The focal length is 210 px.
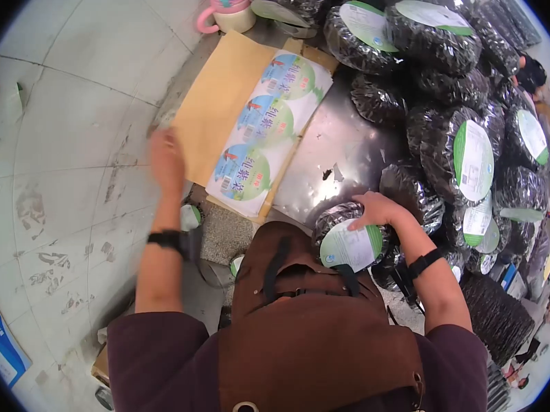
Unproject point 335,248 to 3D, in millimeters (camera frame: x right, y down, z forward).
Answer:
(139, 99, 469)

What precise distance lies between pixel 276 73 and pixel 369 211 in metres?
0.41

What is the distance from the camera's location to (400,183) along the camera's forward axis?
1.317ft

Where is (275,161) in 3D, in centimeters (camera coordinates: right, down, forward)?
(0.1, -11.0, 50.9)

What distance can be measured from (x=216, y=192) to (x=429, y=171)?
0.48m

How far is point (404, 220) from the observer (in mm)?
338

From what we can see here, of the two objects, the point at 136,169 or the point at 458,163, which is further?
the point at 136,169

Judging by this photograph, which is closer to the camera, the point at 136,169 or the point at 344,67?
the point at 344,67

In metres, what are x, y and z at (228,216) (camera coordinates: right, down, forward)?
(-0.281, 0.066, 1.267)

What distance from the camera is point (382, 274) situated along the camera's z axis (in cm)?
50.1

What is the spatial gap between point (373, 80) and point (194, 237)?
0.54m

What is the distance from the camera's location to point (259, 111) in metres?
0.48

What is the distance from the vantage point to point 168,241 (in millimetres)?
332

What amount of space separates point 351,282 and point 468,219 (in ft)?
1.12

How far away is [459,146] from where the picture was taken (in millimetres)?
252

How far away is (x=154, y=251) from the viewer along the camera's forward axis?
0.31 metres

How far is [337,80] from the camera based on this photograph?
486mm

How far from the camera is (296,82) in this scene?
0.47m

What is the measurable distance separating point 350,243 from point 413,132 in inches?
12.05

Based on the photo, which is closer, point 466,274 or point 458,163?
point 458,163

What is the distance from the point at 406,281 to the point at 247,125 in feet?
1.63

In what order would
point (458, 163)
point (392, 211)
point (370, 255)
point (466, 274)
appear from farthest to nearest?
point (466, 274) > point (370, 255) > point (392, 211) > point (458, 163)

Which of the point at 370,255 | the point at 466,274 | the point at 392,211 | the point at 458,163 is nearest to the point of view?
the point at 458,163
